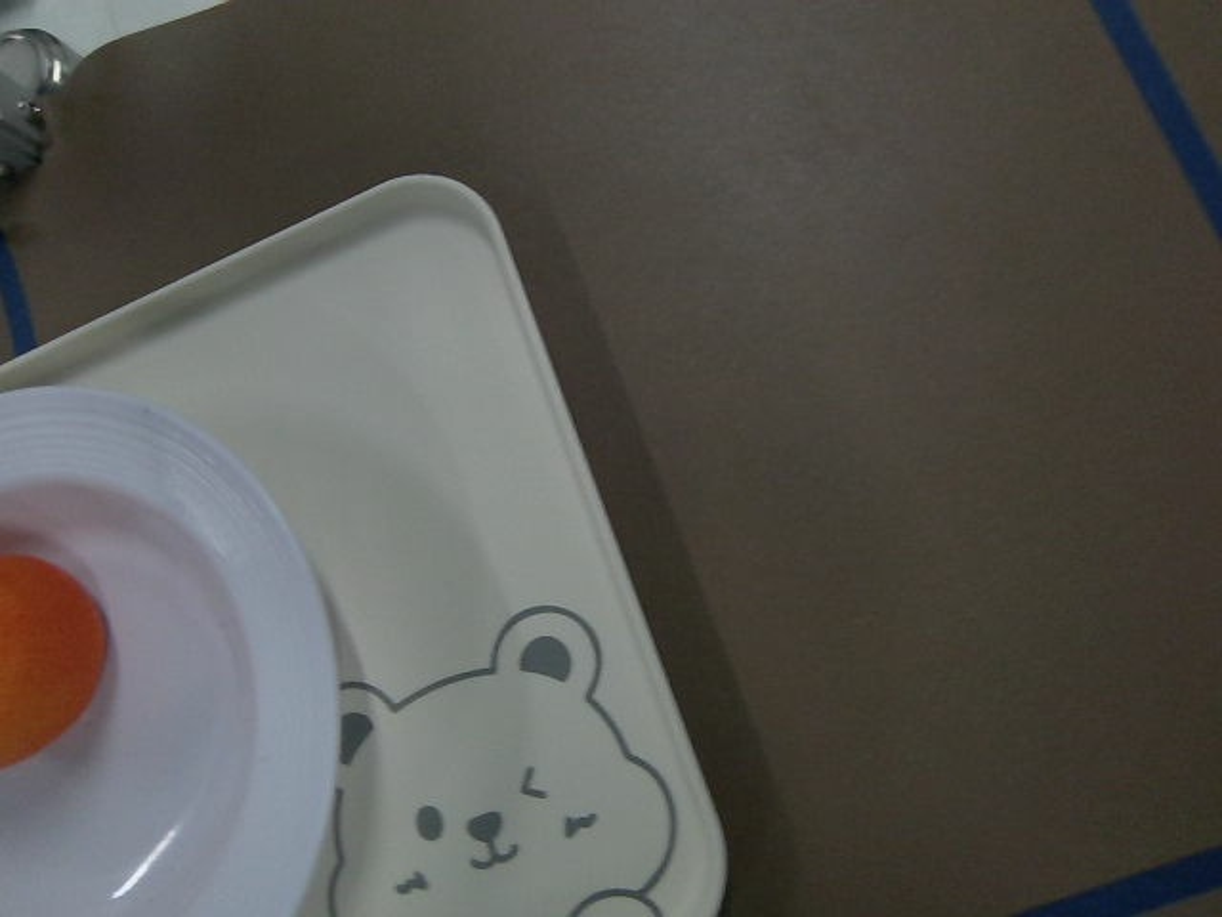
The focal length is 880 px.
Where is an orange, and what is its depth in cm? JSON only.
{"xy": [52, 629], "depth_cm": 27.5}
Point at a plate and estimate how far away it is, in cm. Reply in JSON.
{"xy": [180, 801], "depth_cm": 27.6}
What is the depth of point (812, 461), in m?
0.270
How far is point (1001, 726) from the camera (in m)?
0.250
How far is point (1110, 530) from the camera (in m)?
0.255
